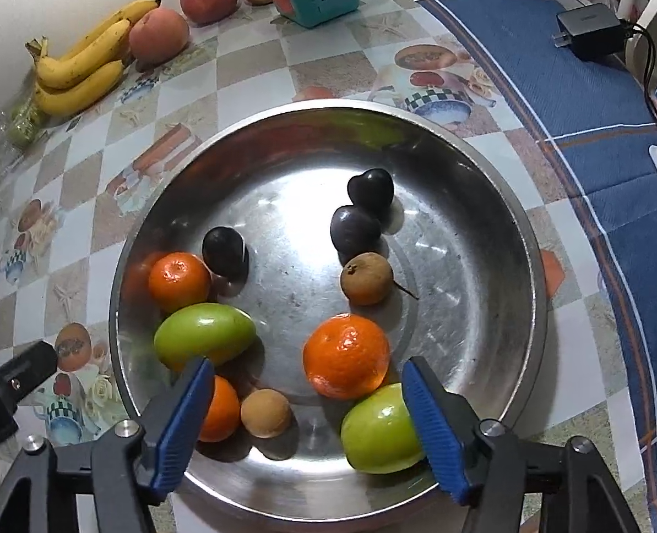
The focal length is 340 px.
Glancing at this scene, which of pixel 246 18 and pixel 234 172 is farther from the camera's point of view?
pixel 246 18

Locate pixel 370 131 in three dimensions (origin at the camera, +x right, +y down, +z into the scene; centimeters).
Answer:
(2.6, -8.1, 19.1)

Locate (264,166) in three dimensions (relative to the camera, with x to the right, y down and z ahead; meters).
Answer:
(-0.041, -0.066, 0.212)

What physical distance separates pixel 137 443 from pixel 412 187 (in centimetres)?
18.4

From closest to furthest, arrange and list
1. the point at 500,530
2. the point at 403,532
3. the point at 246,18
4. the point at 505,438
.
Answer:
the point at 500,530, the point at 505,438, the point at 403,532, the point at 246,18

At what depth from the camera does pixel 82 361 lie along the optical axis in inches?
7.83

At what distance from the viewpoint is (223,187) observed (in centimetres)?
21.0

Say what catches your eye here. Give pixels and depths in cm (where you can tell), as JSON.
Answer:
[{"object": "black charger", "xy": [588, 28]}, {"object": "largest", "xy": [346, 356], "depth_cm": 13.6}, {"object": "steel bowl", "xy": [517, 248], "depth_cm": 14.6}]

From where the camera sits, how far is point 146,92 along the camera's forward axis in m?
0.289

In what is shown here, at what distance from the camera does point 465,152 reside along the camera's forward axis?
0.534 ft

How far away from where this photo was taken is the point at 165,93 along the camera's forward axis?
10.99 inches

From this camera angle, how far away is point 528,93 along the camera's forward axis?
0.209m

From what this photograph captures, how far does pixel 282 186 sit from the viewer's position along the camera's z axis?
21.3 cm

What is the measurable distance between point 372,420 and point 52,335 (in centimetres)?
26.6

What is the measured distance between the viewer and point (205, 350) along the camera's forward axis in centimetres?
15.6

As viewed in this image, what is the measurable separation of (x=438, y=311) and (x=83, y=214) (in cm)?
30.0

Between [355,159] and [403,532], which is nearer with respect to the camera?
[403,532]

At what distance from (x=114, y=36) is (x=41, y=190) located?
0.205 m
